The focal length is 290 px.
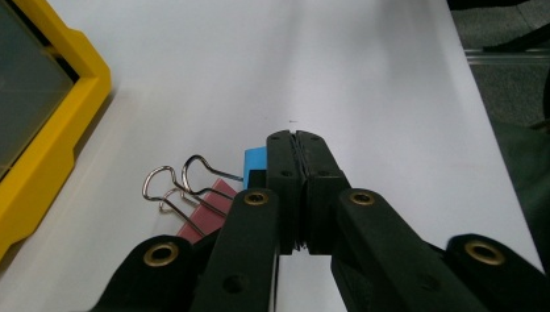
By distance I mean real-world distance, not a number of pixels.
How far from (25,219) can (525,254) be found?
10.39 inches

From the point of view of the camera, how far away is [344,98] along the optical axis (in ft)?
0.66

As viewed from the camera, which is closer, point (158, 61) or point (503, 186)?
point (503, 186)

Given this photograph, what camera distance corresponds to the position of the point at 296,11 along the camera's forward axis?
26.7cm

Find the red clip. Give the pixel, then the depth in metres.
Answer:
(209, 200), 0.145 metres

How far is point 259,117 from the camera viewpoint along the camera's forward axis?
0.654ft

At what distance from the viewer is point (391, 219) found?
6.8cm

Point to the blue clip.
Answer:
[255,157]

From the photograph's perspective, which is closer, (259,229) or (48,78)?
(259,229)

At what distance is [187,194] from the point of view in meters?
0.17

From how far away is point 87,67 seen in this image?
202 millimetres

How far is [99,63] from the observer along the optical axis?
21.0cm

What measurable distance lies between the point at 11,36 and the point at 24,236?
11.7cm

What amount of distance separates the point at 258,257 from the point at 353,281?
1.17 inches

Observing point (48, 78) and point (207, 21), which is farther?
point (207, 21)

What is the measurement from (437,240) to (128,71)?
0.26 meters

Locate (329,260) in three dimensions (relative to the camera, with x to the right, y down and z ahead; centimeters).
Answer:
(2.7, 5.2, 14.2)

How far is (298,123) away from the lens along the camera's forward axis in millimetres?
193

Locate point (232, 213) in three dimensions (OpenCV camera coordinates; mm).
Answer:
(-11, 14, 71)
